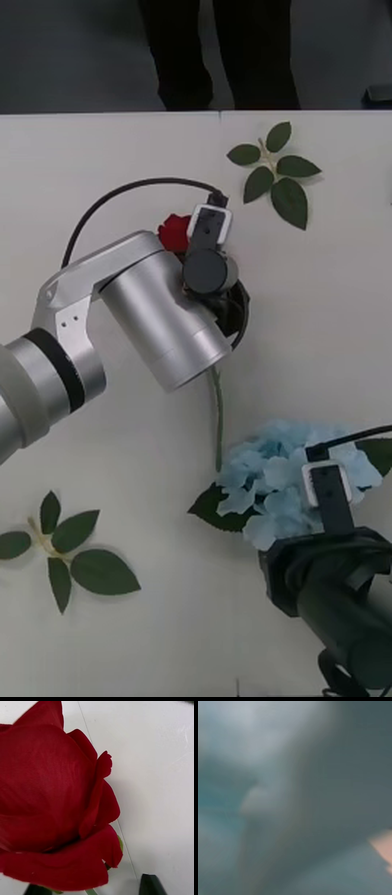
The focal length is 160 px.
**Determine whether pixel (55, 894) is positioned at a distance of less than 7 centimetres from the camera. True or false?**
False

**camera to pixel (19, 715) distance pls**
12.3 centimetres

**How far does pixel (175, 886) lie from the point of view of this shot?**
10.8 centimetres

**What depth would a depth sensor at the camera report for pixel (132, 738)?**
12.4 centimetres

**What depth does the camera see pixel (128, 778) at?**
11.9 centimetres

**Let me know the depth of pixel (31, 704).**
12.5 centimetres

